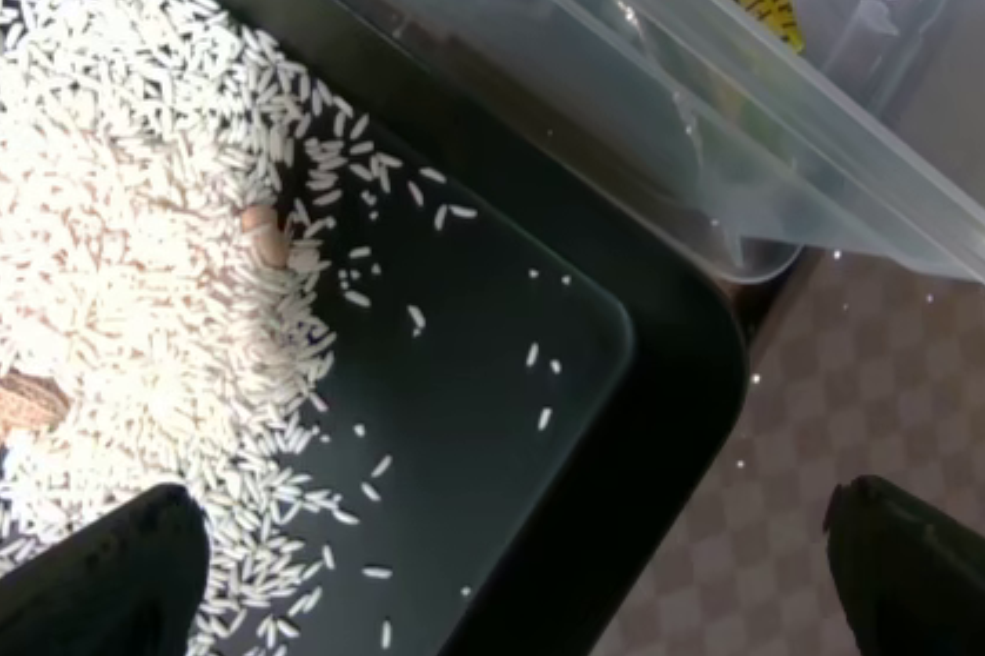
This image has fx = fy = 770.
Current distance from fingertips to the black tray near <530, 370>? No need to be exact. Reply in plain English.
Distance from the claw tips to the black tray near <530, 370> is estimated at 11 cm.
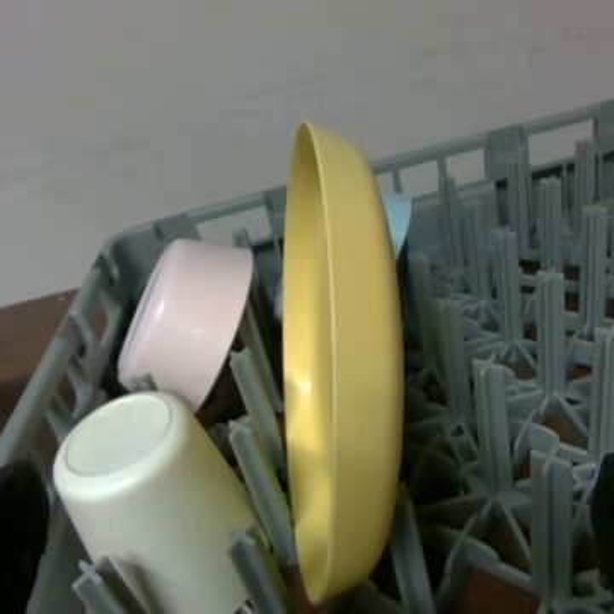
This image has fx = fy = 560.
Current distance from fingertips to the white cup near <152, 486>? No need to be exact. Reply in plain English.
Distance from the claw tips to the white cup near <152, 486> is estimated at 12 cm.
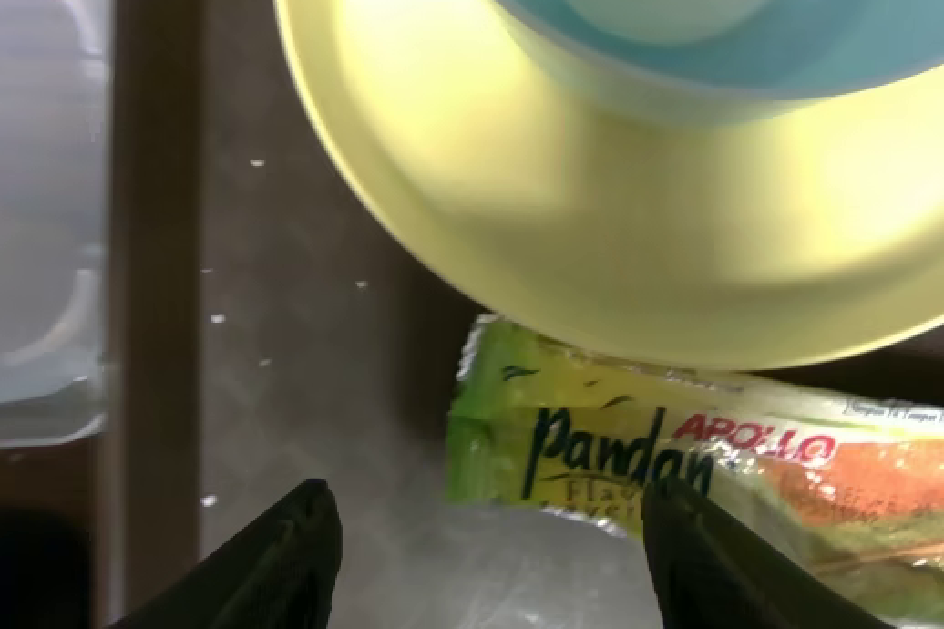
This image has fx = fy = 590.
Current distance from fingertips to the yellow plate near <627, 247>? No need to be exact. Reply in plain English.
Distance from the claw tips to the yellow plate near <627, 247> is estimated at 7 cm.
